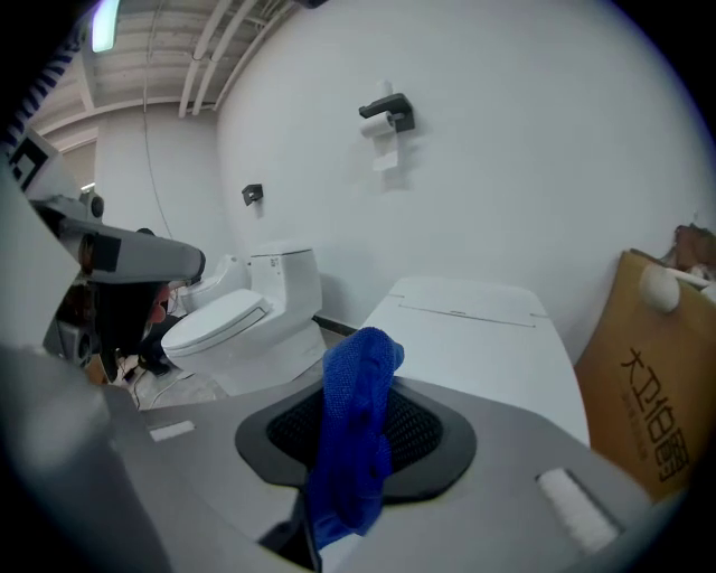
**So how far is the spot at pixel (392, 355) from the spot at pixel (324, 323)?
Options: 245 centimetres | 528 centimetres | 114 centimetres**
114 centimetres

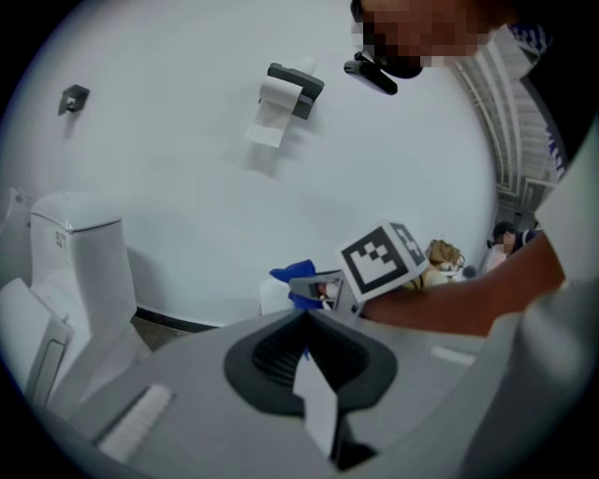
**So how far is the spot at pixel (241, 209) from the spot at pixel (396, 215)?
Options: 70 centimetres | 102 centimetres | 219 centimetres | 150 centimetres**
70 centimetres

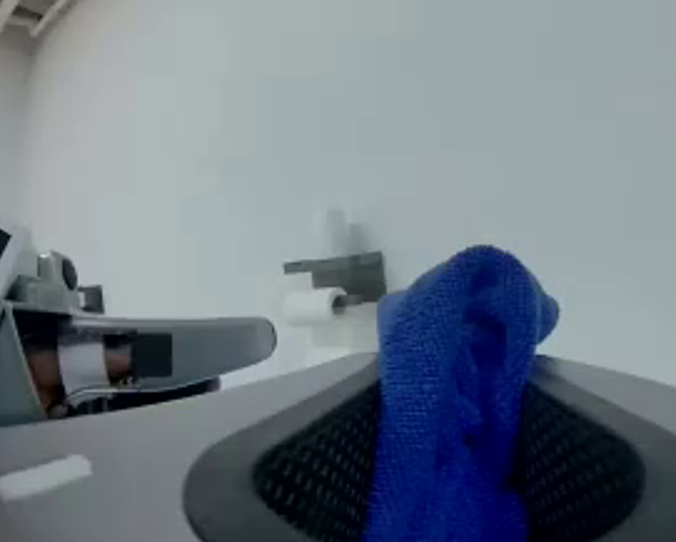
**So how far is the spot at pixel (467, 126) from the spot at pixel (420, 353)?
Options: 32 centimetres | 129 centimetres | 65 centimetres**
65 centimetres

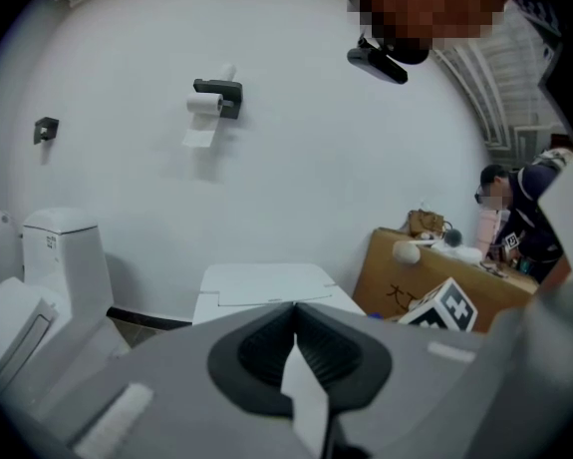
**So how far is the spot at pixel (221, 329) from the spot at pixel (402, 277)?
Options: 35 centimetres | 72 centimetres | 148 centimetres | 305 centimetres**
72 centimetres

